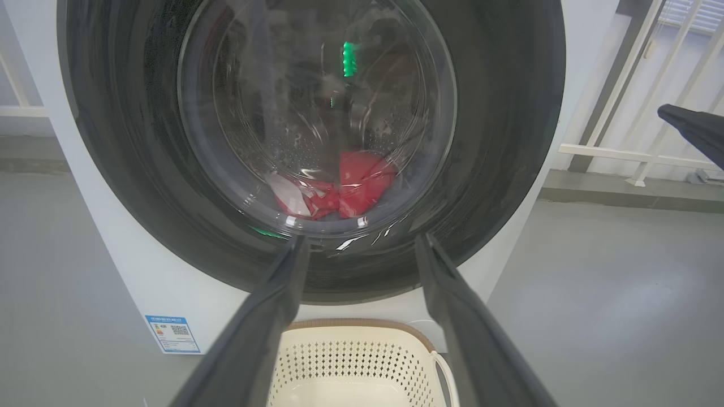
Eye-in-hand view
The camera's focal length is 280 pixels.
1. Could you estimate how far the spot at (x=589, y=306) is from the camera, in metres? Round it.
Maybe 0.76 m.
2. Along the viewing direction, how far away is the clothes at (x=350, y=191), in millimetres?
Its depth is about 419 mm.
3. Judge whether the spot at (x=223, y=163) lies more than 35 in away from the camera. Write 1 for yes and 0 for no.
0
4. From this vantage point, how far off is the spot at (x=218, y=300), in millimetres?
About 444 mm.
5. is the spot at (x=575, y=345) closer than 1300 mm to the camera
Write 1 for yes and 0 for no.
1
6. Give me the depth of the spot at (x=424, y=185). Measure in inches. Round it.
It's roughly 14 in from the lens.
